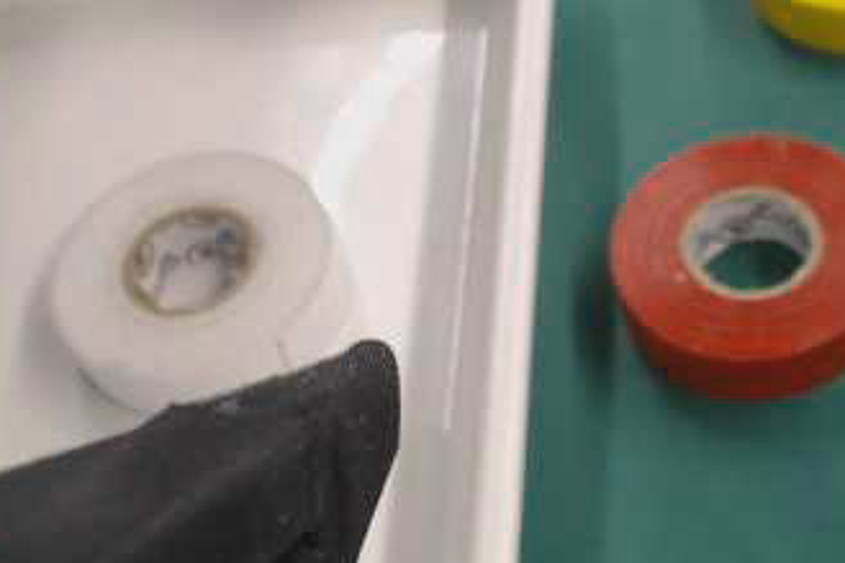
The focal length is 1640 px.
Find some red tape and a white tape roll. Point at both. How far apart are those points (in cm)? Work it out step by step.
Red tape: at (723, 340), depth ≈ 40.9 cm
White tape roll: at (201, 281), depth ≈ 44.7 cm
Difference across the image ≈ 14.2 cm
Depth difference = 44.7 - 40.9 = 3.8 cm
Straight-line distance = sqrt(difference across the image^2 + depth difference^2) = sqrt(14.2^2 + 3.8^2) = 14.7 cm
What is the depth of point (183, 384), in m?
0.42
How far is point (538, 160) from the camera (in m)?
0.42
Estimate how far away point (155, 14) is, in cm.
52.9
